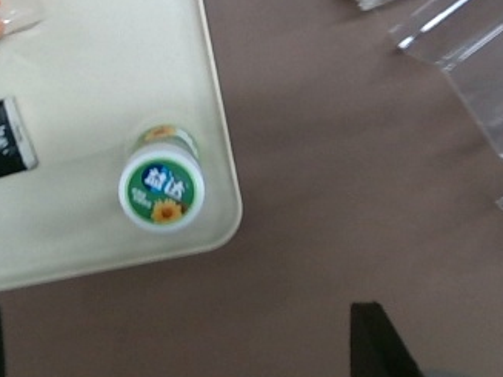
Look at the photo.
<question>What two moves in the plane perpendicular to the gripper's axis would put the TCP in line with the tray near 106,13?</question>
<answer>Move 7.4 cm left and 8.4 cm up.</answer>
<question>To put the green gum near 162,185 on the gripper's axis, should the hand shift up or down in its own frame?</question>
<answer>It's down in the gripper's frame.</answer>
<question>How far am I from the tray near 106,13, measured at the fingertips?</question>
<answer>Around 31.2 cm to the tray near 106,13.</answer>
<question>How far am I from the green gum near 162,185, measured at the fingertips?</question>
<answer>Around 22.0 cm to the green gum near 162,185.</answer>
